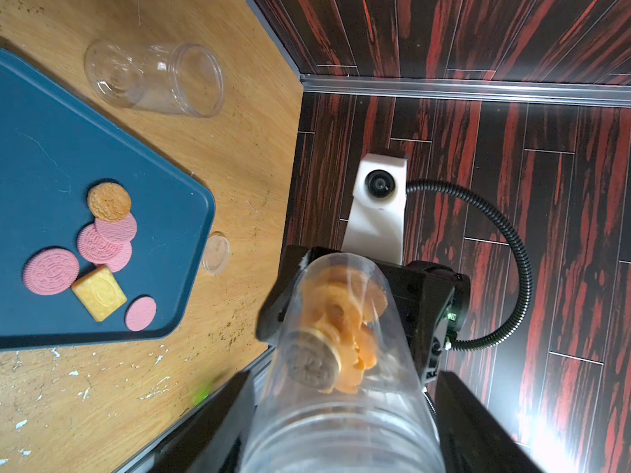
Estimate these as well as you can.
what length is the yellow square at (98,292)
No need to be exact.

2 in

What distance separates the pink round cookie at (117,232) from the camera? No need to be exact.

13 in

